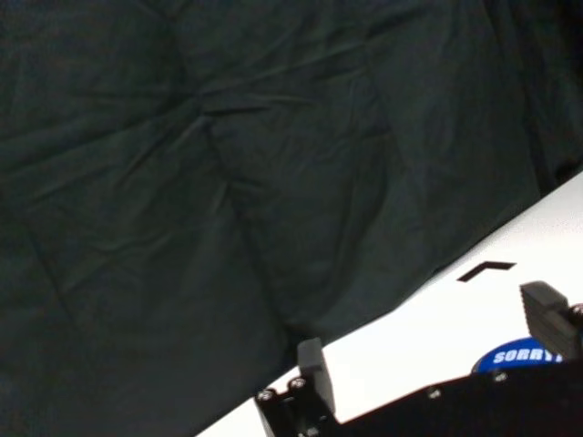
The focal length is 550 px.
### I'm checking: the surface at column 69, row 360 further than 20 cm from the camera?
Yes.

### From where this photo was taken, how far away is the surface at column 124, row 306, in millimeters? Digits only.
431

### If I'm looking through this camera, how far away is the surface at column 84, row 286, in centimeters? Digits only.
41.1

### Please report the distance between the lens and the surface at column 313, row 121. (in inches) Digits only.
20.1

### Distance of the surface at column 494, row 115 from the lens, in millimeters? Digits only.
624

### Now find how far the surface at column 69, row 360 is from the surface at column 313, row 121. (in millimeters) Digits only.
289

